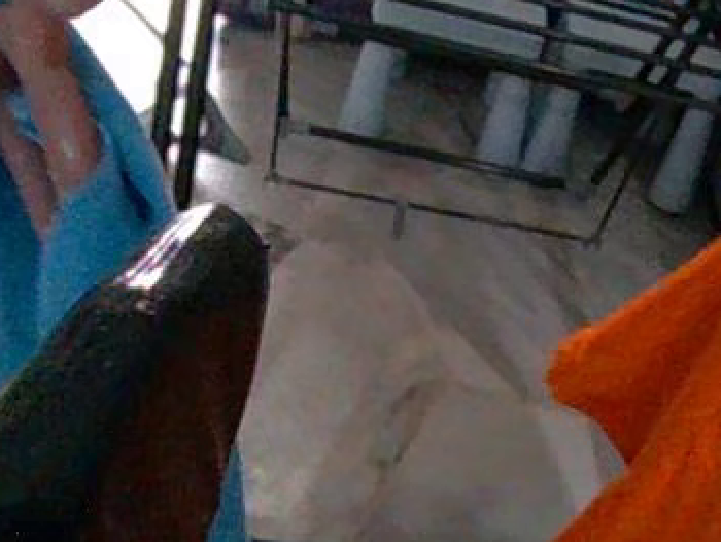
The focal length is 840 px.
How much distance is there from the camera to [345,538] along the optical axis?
0.929m

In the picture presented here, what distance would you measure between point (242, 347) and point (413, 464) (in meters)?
0.940

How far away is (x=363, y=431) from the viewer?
3.379ft

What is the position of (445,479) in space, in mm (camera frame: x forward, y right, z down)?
(997, 103, 246)

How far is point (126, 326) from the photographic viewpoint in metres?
0.075

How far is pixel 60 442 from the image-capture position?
2.55 inches

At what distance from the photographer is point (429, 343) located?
1146 millimetres

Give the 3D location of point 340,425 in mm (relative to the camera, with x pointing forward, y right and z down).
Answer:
(1030, -21, 186)

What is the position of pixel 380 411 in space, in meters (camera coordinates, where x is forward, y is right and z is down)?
(1.053, 0.026, 0.173)

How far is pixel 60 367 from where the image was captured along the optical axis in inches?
2.78

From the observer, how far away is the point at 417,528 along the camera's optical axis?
947 millimetres

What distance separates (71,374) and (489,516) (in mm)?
955

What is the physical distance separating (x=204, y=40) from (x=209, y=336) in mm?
710

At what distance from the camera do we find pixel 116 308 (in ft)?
0.253

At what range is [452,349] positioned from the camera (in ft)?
3.751
